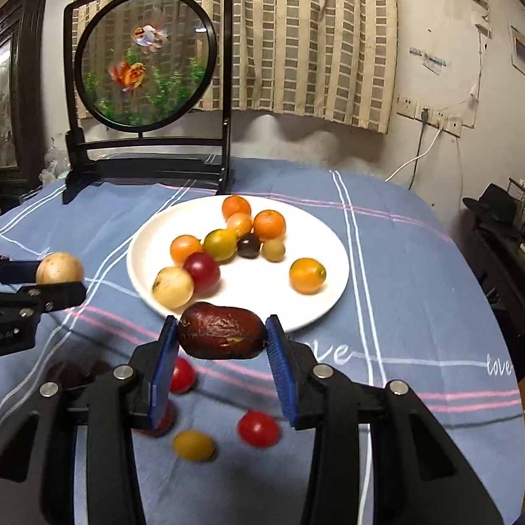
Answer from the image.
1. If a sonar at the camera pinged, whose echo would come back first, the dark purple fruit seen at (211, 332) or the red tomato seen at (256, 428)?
the dark purple fruit
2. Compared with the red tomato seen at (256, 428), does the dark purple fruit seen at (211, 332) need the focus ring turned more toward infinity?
no
